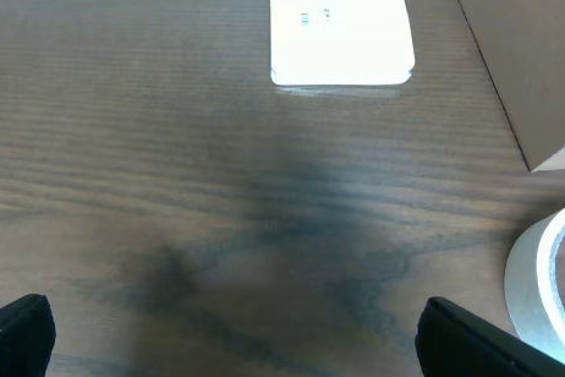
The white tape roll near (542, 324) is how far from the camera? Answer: Measured from the camera, the white tape roll near (542, 324) is 0.155 metres away.
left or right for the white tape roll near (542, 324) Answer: In the photo, the white tape roll near (542, 324) is found to the right of the gripper.
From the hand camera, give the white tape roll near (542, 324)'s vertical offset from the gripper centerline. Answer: In the eye-in-hand camera, the up/down gap between the gripper's aim and the white tape roll near (542, 324) is 0.048 metres down.
